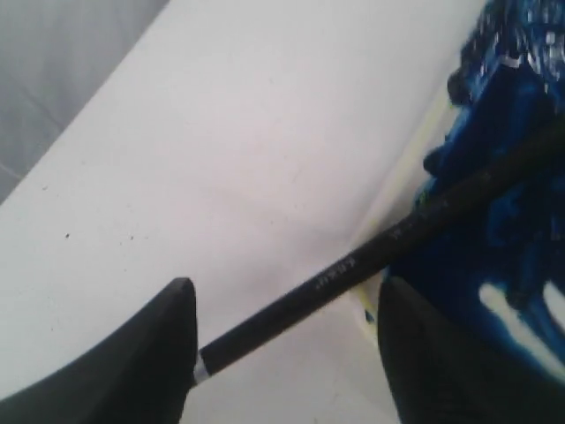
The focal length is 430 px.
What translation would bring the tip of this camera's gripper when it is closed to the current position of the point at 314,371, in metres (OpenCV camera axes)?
(0.011, 0.035, 0.044)

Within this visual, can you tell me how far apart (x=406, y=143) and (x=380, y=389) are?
0.104 m

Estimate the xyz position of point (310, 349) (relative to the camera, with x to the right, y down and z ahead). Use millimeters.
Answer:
(11, 61, 168)

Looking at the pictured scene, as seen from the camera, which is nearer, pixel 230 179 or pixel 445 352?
pixel 445 352

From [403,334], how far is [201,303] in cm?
10.9

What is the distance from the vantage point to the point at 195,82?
252mm

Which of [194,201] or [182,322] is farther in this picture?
[194,201]

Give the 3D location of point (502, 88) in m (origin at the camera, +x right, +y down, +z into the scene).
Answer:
(0.099, -0.046, 0.197)

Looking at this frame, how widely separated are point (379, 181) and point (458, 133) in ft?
0.133

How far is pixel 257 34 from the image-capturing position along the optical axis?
25.9 centimetres

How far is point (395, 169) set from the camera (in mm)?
193

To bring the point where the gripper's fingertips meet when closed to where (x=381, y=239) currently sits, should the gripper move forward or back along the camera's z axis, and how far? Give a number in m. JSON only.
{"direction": "forward", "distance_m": 0.050}

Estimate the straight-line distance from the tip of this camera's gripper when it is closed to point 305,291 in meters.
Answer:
0.043

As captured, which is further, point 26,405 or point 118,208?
point 118,208

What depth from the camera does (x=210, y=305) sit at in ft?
0.606

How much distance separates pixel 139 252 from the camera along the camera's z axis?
0.206m

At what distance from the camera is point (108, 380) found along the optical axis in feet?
0.233

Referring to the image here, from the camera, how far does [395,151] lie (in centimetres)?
19.8

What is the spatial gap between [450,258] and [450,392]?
104mm

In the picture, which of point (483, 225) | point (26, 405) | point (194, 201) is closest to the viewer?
point (26, 405)

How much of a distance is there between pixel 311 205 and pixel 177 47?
0.473 feet

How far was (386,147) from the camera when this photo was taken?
7.89 inches

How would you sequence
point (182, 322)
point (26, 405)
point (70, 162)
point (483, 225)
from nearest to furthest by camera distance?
point (26, 405) → point (182, 322) → point (483, 225) → point (70, 162)

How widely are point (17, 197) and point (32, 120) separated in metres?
0.098

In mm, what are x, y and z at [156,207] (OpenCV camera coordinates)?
(-62, 8, 217)

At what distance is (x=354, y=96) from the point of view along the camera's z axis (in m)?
0.221

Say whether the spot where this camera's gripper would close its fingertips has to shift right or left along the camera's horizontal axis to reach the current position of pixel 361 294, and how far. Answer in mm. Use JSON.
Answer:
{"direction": "right", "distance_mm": 29}
